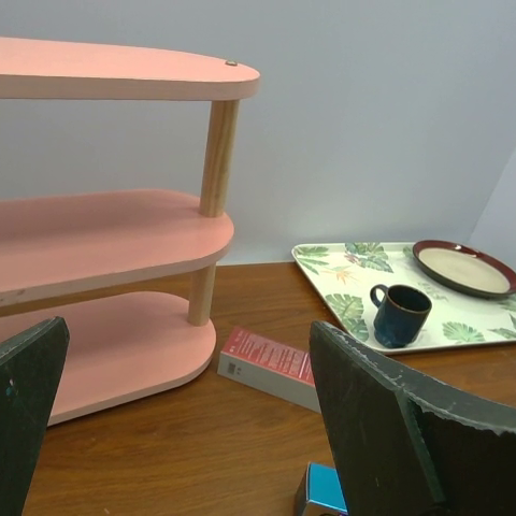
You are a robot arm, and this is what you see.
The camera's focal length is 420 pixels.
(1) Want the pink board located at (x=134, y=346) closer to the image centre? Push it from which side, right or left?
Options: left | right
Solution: left
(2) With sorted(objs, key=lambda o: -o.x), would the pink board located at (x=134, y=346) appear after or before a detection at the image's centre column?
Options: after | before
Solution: after
